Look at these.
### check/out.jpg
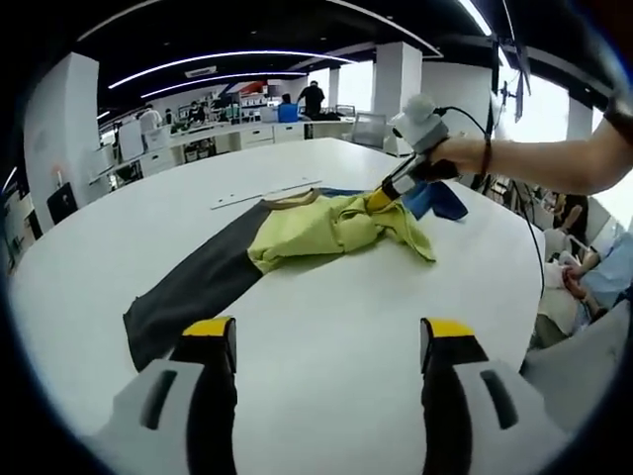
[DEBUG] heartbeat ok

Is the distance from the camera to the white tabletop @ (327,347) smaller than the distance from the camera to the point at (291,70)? yes
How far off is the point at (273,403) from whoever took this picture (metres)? 0.133 meters
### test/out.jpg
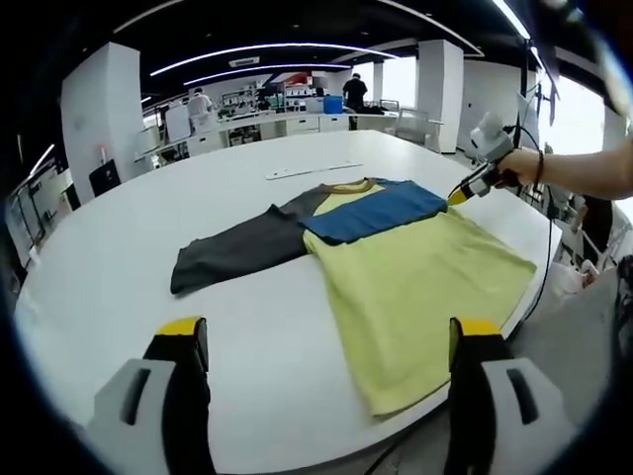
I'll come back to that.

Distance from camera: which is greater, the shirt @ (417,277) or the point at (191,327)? the shirt @ (417,277)
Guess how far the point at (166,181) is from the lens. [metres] 0.624 meters
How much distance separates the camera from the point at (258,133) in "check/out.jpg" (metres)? 2.084 meters
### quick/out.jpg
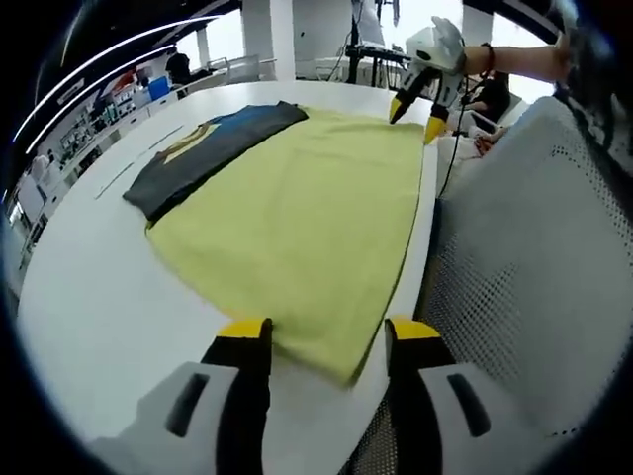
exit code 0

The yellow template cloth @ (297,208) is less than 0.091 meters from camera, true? no
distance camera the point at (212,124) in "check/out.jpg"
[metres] 3.981 meters
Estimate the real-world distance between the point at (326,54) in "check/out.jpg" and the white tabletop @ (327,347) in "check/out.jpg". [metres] 6.736 meters
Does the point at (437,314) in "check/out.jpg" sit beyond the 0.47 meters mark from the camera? no
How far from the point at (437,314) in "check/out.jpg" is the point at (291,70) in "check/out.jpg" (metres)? 7.846 meters
